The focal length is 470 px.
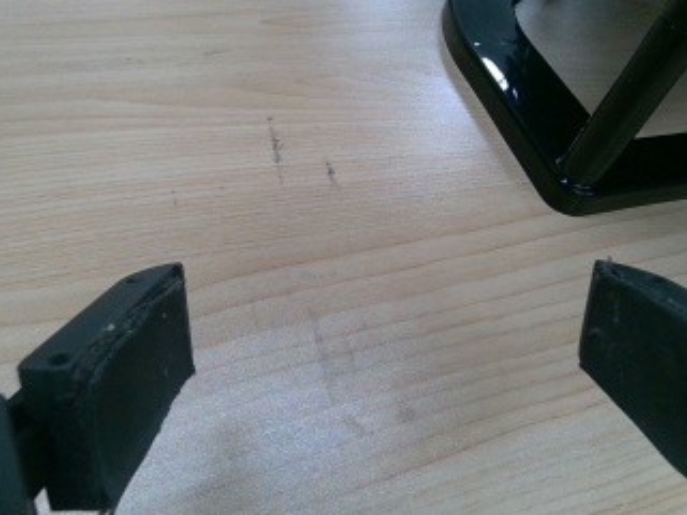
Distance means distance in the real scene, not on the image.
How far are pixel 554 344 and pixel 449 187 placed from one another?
77mm

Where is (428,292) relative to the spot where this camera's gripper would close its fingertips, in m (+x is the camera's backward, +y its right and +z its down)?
(-0.057, 0.023, 0.005)

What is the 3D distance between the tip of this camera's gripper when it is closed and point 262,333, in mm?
57

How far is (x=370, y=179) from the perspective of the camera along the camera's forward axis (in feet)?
0.660

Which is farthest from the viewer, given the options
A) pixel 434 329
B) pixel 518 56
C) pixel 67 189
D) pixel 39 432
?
pixel 518 56

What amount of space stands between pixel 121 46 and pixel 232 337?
0.591 ft

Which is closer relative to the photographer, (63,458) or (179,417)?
(63,458)

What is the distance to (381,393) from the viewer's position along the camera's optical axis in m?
0.148

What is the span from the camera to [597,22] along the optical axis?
0.295 metres

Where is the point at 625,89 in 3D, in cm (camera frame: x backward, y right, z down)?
(-16.3, 9.9, -5.9)

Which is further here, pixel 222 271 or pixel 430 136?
pixel 430 136

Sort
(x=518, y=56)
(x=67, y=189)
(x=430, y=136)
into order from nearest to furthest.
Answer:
(x=67, y=189) < (x=430, y=136) < (x=518, y=56)

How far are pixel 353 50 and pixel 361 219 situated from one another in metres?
0.120

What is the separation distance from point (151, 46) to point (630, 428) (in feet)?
0.886

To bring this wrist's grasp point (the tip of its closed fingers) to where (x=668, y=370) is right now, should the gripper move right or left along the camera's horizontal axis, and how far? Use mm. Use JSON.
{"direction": "right", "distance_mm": 45}

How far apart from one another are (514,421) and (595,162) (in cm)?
10.8

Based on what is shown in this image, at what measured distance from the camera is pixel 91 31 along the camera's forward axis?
24.5cm

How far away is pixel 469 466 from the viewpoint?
137 millimetres

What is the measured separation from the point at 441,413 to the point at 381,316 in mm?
37

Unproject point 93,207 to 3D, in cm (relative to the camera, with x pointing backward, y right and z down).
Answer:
(-17.9, -9.8, -2.0)

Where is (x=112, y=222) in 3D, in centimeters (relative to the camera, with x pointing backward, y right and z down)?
(-17.6, -8.8, -1.4)

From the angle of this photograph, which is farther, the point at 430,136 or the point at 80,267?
the point at 430,136

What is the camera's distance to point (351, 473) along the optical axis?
0.133m

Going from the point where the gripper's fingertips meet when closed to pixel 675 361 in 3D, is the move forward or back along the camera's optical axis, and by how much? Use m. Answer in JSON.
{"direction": "back", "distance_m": 0.039}

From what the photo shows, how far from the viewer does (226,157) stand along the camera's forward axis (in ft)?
0.658

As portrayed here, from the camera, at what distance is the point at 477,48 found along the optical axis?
0.800 feet

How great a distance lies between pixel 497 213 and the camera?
0.196m
